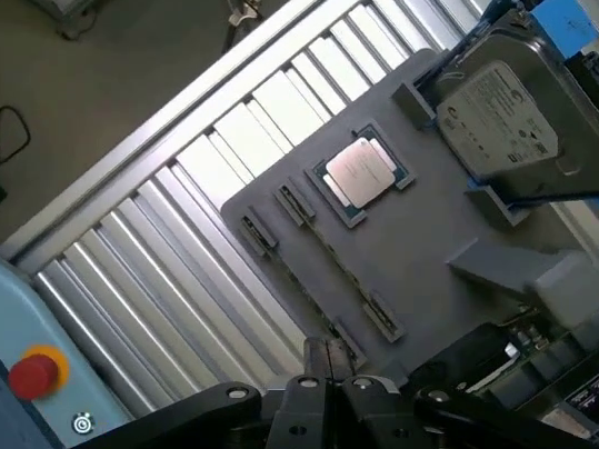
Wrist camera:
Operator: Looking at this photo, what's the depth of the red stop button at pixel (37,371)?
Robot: 11.5 inches.
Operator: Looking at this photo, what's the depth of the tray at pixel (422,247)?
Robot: 13.4 inches.
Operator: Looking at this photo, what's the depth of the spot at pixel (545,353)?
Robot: 13.9 inches.
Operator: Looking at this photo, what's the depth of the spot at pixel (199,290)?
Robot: 13.9 inches.
